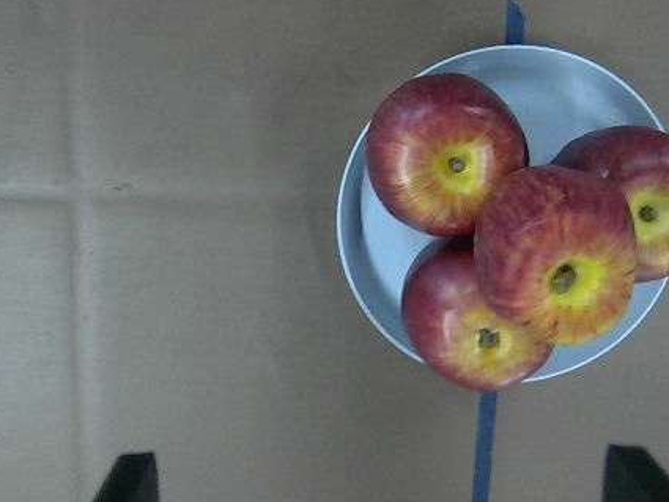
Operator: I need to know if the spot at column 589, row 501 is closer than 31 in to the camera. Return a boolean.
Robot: true
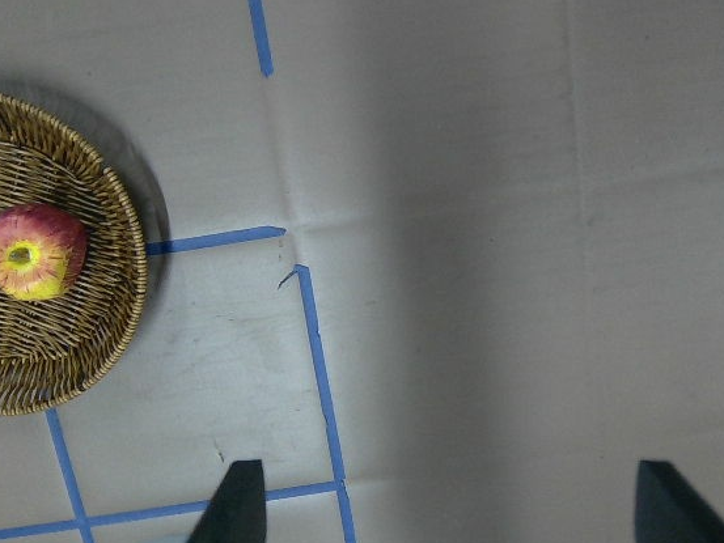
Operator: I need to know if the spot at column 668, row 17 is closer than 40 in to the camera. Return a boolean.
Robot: true
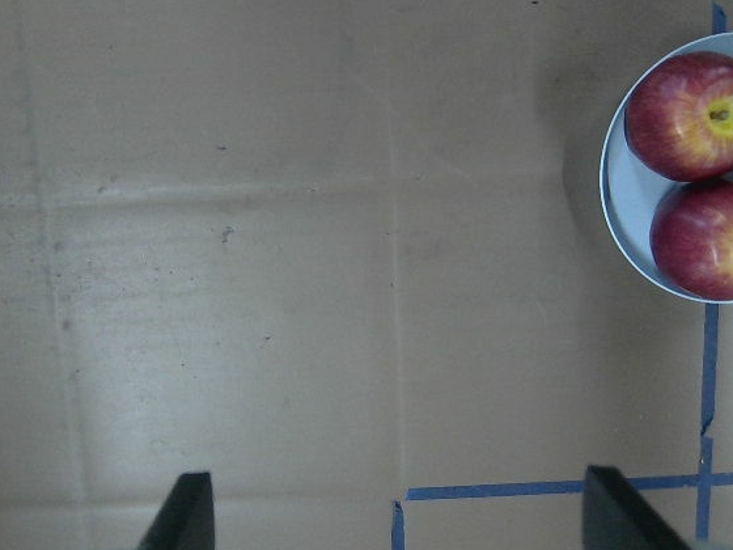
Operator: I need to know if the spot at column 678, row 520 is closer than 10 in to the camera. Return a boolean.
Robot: false
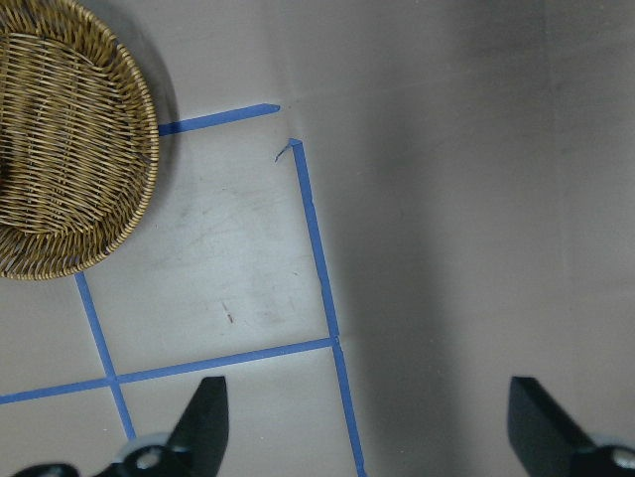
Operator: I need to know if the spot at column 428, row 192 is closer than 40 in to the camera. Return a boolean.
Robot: true
